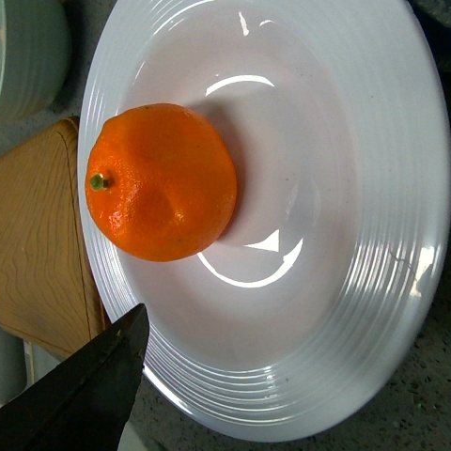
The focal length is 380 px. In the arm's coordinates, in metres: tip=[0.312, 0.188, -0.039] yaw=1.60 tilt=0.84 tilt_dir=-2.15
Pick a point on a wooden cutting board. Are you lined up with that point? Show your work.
Wooden cutting board: at (47, 300)
Spot straight below the gripper: (353, 292)
Error right in the picture: about -0.334 m
Error up in the picture: about -0.073 m
Picture right, in the arm's axes = (cos(yaw), sin(yaw)) = (cos(1.60), sin(1.60)) = (-0.029, 1.000)
Picture up, in the arm's axes = (-sin(yaw), cos(yaw)) = (-1.000, -0.029)
Move = error right * picture right + error up * picture up = -0.334 * (-0.029, 1.000) + (-0.073) * (-1.000, -0.029) = (0.083, -0.332) m
New position = tip + move = (0.312, 0.188) + (0.083, -0.332) = (0.395, -0.144) m
Length of the move = sqrt(0.083^2 + (-0.332)^2) = 0.342 m
Lined up (within 0.02 m)? 0.342 >= 0.02, so no
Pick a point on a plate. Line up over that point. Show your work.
Plate: at (285, 324)
Spot straight below the gripper: (353, 292)
Error right in the picture: about -0.039 m
Error up in the picture: about -0.024 m
Picture right, in the arm's axes = (cos(yaw), sin(yaw)) = (cos(1.60), sin(1.60)) = (-0.029, 1.000)
Picture up, in the arm's axes = (-sin(yaw), cos(yaw)) = (-1.000, -0.029)
Move = error right * picture right + error up * picture up = -0.039 * (-0.029, 1.000) + (-0.024) * (-1.000, -0.029) = (0.025, -0.038) m
New position = tip + move = (0.312, 0.188) + (0.025, -0.038) = (0.337, 0.150) m
Length of the move = sqrt(0.025^2 + (-0.038)^2) = 0.045 m
Lined up to begin with (within 0.02 m)? 0.045 >= 0.02, so no
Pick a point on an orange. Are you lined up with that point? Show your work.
Orange: at (162, 188)
Spot straight below the gripper: (353, 292)
Error right in the picture: about -0.075 m
Error up in the picture: about 0.033 m
Picture right, in the arm's axes = (cos(yaw), sin(yaw)) = (cos(1.60), sin(1.60)) = (-0.029, 1.000)
Picture up, in the arm's axes = (-sin(yaw), cos(yaw)) = (-1.000, -0.029)
Move = error right * picture right + error up * picture up = -0.075 * (-0.029, 1.000) + 0.033 * (-1.000, -0.029) = (-0.031, -0.076) m
New position = tip + move = (0.312, 0.188) + (-0.031, -0.076) = (0.281, 0.112) m
Length of the move = sqrt((-0.031)^2 + (-0.076)^2) = 0.082 m
Lined up (within 0.02 m)? 0.082 >= 0.02, so no
